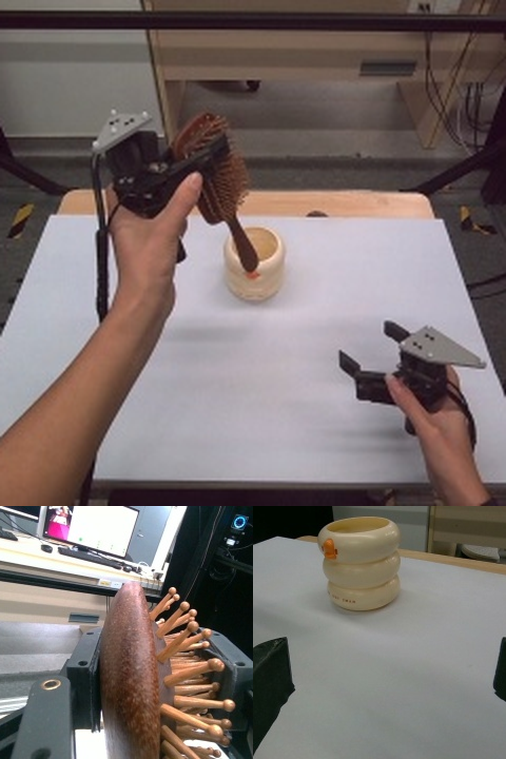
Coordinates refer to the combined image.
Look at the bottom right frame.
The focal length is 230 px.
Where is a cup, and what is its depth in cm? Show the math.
Location: (360, 564)
Edges: (322, 568), (400, 559)
Size in pixels = sqrt((400 - 322)**2 + (568 - 559)**2) = 79 px
Physical size ~ 9.8 cm
Depth = focal length * physical size / size in pixels = 230 * 9.8 / 79 = 28.5 cm
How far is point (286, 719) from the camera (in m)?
0.186
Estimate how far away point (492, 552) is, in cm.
177.0
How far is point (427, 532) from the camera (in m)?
1.430
